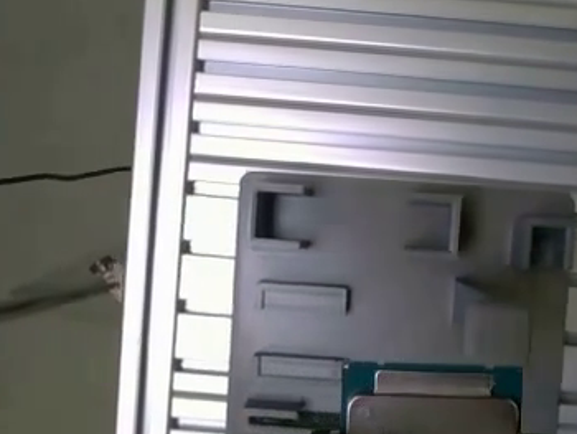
Q: Say the depth of point (538, 250).
A) 64.2 cm
B) 39.1 cm
A: B)
Q: Estimate, in the real 3D scene, the distance from point (58, 258) to point (244, 367).
A) 854.8 cm
B) 203.7 cm
C) 99.4 cm
D) 417.2 cm
A: C)
Q: What distance is there between point (497, 48) and point (422, 350)?
A) 31.9 cm
B) 50.1 cm
C) 20.3 cm
A: C)
Q: Work out which of point (244, 367) and point (58, 258) is closer to the camera.
A) point (244, 367)
B) point (58, 258)
A: A)
